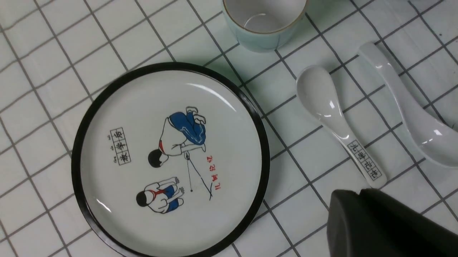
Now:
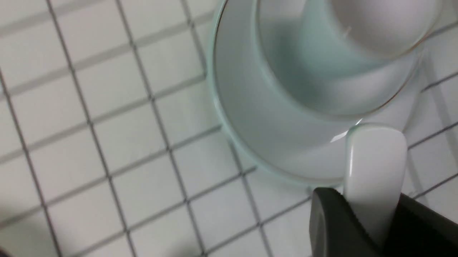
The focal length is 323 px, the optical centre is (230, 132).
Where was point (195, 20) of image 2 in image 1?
out of view
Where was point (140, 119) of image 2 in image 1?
out of view
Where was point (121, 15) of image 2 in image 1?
out of view
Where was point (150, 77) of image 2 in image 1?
out of view
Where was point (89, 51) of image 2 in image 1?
out of view
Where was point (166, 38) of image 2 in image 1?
out of view
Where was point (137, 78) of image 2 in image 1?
out of view
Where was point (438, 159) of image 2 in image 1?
out of view
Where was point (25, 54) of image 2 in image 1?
out of view
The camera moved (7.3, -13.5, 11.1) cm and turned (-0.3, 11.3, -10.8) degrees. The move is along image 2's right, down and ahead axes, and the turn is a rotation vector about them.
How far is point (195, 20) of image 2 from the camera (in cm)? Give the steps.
Same point in image 1: out of view, so can't triangulate
Estimated depth ≈ 25.0 cm
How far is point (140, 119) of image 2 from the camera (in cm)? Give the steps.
Same point in image 1: out of view, so can't triangulate
Estimated depth ≈ 24.4 cm
